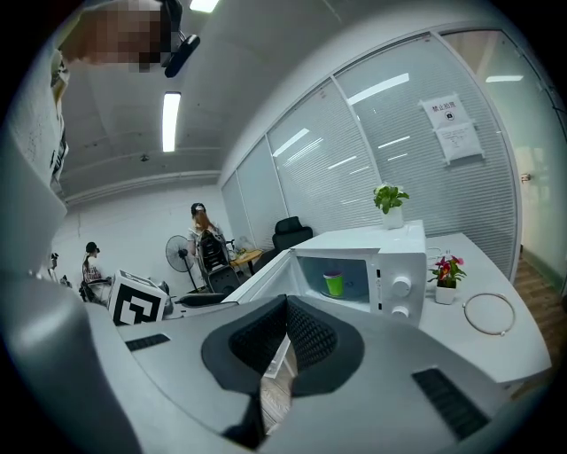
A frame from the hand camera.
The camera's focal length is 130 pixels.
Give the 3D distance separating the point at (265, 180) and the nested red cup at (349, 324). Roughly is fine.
Not in the image
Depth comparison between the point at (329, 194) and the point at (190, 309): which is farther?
The point at (329, 194)
